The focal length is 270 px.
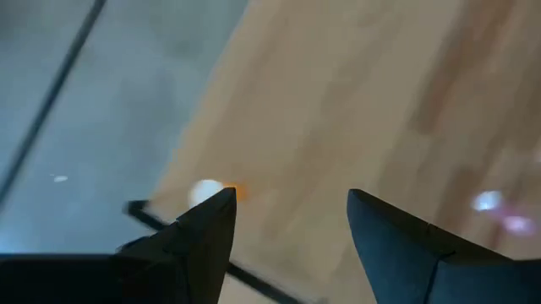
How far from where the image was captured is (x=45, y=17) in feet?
5.07

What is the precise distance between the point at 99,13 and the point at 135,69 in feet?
1.37

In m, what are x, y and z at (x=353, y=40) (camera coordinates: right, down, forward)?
(0.080, -0.112, 0.267)

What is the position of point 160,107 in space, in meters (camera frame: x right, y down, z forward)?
(-0.566, -0.236, 1.378)

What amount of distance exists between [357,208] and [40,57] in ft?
6.66

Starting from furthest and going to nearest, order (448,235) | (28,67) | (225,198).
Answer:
(28,67) > (225,198) > (448,235)

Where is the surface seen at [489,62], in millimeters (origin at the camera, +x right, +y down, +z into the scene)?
(310, -132, 386)

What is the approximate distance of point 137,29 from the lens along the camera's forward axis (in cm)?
144.3

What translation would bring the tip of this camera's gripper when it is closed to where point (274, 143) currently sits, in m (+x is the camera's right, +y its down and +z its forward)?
(-0.008, -0.029, 0.159)

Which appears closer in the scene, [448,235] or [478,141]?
[448,235]

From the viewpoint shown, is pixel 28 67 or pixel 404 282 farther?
pixel 28 67

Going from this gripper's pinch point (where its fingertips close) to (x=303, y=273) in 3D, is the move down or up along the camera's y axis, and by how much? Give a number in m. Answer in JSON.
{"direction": "down", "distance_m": 0.091}

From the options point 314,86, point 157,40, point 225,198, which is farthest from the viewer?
point 157,40

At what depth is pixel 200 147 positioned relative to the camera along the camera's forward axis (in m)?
0.28

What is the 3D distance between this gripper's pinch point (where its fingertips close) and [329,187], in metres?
0.15

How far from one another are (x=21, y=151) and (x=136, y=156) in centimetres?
69.6

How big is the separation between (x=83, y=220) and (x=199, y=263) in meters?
1.66

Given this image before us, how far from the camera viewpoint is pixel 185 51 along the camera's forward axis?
4.545ft

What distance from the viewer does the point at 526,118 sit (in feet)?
1.22

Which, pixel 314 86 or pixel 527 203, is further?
pixel 527 203

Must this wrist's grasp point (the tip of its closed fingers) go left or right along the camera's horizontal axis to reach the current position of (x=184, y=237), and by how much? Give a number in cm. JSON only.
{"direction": "left", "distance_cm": 3.1}

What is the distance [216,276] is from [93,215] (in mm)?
1604

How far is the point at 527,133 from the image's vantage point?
36.9 cm

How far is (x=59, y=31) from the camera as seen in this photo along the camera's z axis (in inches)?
59.83

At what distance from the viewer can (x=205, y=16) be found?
1388 millimetres

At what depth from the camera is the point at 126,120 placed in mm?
1401

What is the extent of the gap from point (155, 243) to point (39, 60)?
79.37 inches
